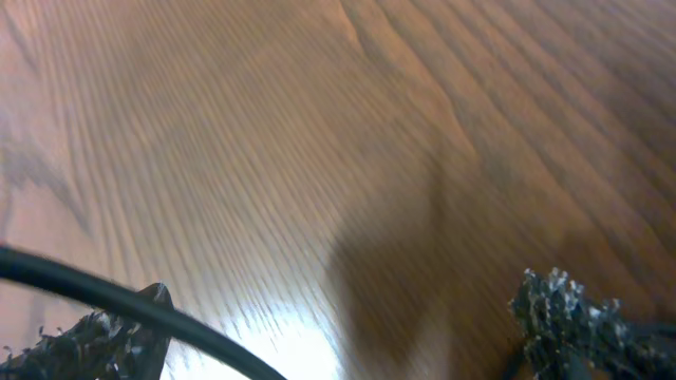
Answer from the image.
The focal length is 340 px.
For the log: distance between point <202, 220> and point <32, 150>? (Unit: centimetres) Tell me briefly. ~14.7 centimetres
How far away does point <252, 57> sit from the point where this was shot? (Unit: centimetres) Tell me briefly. I'd estimate 20.0 centimetres.
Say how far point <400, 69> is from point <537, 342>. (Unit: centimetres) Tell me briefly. Approximately 13.4 centimetres.
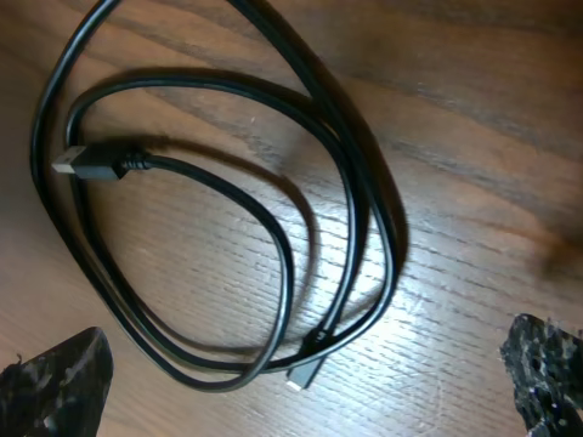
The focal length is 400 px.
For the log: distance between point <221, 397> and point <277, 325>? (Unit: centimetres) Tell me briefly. ~7.0 centimetres
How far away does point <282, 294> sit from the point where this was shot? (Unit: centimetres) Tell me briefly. I'd estimate 13.7 centimetres.
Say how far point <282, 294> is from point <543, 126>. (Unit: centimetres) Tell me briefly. Approximately 9.1 centimetres.
